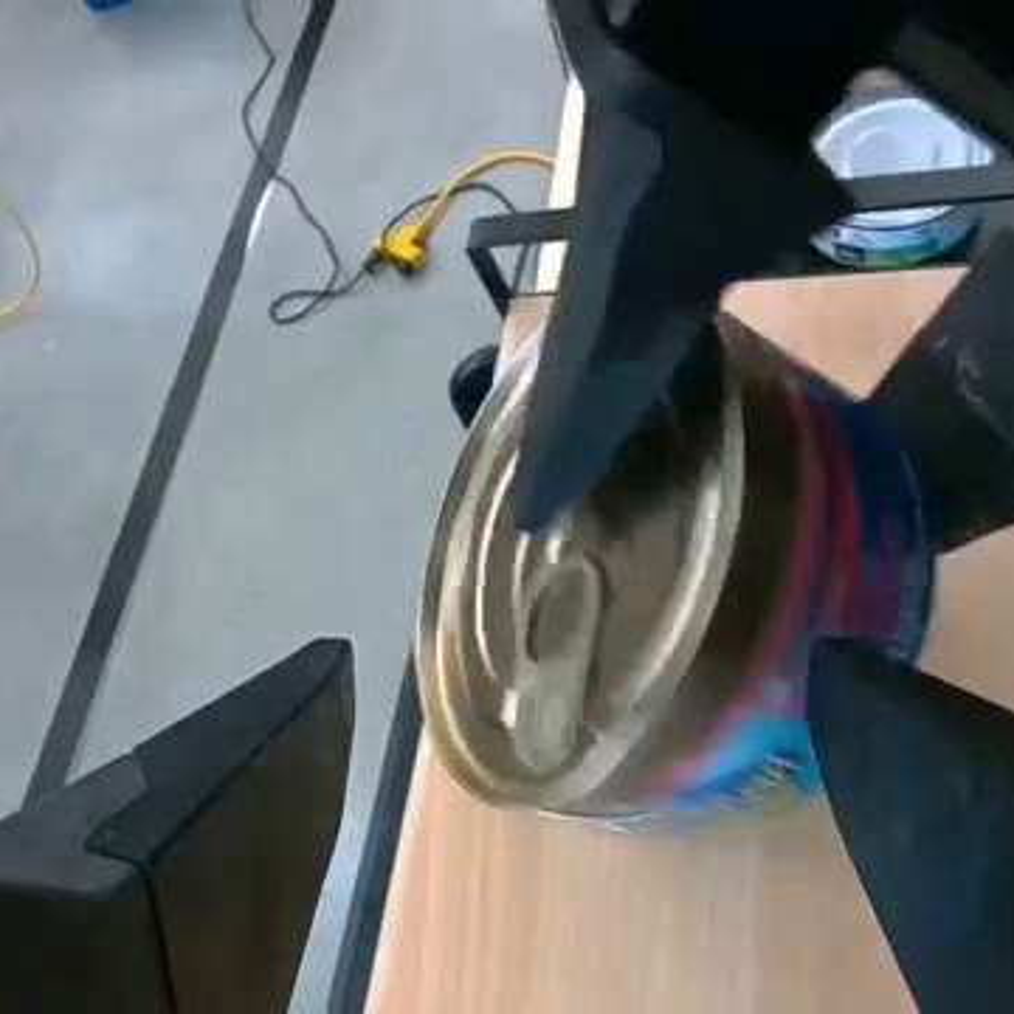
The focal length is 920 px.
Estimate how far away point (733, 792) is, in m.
0.138
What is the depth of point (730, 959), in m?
0.198
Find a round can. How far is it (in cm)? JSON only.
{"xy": [621, 629], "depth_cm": 13.2}
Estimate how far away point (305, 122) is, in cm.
202.3
